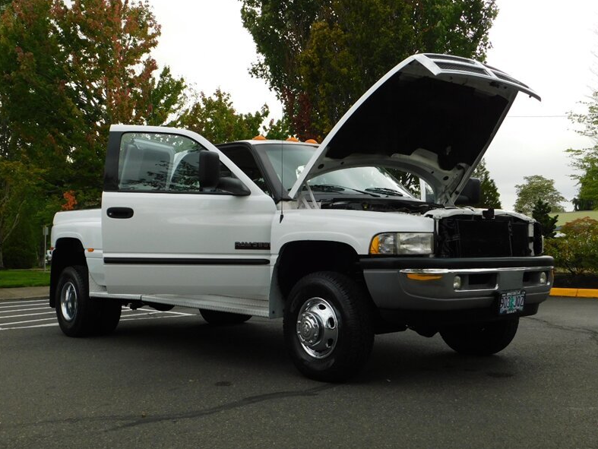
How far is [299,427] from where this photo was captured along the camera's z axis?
12.9 feet

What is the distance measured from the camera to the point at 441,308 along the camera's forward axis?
183 inches

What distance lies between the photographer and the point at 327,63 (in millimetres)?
19365

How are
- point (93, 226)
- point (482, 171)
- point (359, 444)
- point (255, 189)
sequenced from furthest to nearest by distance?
1. point (482, 171)
2. point (93, 226)
3. point (255, 189)
4. point (359, 444)

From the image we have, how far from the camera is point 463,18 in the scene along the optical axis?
89.1 feet

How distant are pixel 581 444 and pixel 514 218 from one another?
220cm

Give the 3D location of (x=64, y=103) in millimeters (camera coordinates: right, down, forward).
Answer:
(-6018, -3107, 17007)

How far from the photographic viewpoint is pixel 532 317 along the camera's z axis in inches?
370

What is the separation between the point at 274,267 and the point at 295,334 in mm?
594

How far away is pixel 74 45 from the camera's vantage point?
1754 centimetres

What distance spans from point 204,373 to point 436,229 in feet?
7.55

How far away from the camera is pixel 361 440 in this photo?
3663mm

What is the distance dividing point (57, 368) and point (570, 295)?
10.9 metres

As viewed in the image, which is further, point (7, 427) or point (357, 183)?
point (357, 183)

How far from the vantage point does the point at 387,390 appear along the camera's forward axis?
4.84 metres

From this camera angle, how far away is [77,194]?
18582 millimetres

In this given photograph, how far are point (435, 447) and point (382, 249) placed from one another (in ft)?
5.27

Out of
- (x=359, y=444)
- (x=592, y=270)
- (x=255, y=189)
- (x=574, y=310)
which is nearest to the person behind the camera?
(x=359, y=444)

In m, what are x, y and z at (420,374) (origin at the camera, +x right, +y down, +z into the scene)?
(1.01, 1.24, 5.48)

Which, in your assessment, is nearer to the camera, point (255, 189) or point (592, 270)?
point (255, 189)

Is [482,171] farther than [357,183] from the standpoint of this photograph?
Yes

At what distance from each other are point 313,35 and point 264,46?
12271 mm

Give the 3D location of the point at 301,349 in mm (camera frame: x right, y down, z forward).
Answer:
(18, 988, 5201)
